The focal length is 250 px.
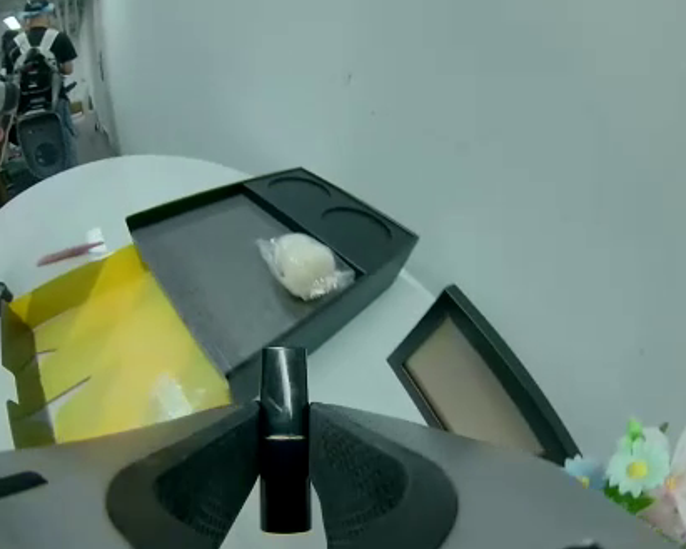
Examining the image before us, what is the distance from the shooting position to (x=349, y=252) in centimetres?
24.6

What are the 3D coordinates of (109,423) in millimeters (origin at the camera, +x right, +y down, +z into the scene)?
(-179, 120, 127)

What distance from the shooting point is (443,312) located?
19.4 cm

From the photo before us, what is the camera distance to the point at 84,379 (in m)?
0.14

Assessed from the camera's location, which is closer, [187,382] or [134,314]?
[187,382]

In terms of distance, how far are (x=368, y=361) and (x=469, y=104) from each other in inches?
12.11

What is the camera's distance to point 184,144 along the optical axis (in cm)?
74.9

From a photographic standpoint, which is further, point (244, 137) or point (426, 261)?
point (244, 137)

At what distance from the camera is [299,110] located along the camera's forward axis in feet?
1.32

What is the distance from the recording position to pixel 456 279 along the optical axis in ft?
1.16

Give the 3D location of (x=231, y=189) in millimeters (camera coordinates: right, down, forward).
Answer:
(-134, -107, 282)

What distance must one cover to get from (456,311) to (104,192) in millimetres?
564

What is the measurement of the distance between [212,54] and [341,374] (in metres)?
0.76

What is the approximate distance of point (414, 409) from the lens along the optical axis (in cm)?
23.3

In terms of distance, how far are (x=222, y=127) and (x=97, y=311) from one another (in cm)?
57.8

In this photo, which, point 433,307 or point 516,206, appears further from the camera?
point 516,206

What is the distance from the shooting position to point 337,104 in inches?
13.98

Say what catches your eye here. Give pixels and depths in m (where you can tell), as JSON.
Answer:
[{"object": "thin pink stick", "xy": [69, 251], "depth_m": 0.219}, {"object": "yellow box", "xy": [114, 347], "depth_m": 0.169}, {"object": "black lipstick tube", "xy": [284, 428]}]
